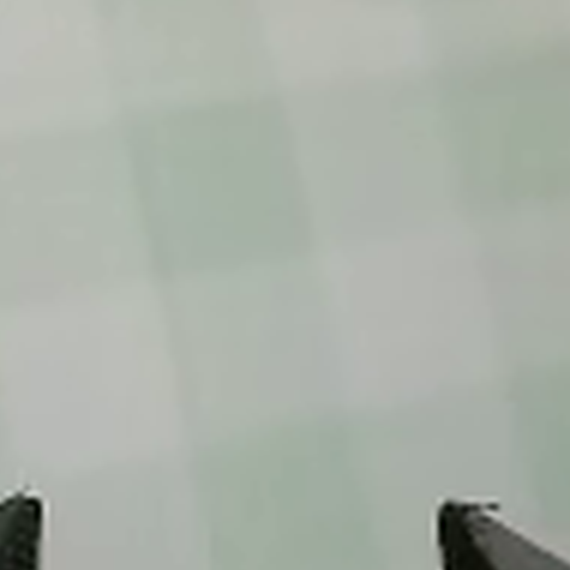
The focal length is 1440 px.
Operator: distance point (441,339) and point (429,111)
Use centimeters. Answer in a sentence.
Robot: My estimate is 5.6cm.
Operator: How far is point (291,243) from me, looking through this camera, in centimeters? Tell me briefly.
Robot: Estimated at 34.4cm.
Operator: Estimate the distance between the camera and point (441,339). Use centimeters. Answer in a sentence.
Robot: It's roughly 34.8cm from the lens.
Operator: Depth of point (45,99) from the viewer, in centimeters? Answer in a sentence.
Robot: It's roughly 33.6cm from the lens.
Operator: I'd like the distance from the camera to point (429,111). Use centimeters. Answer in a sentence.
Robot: I'd estimate 35.6cm.
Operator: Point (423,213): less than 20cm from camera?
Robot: no
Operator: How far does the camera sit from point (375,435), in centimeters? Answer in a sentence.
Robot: The camera is 34.1cm from point (375,435).
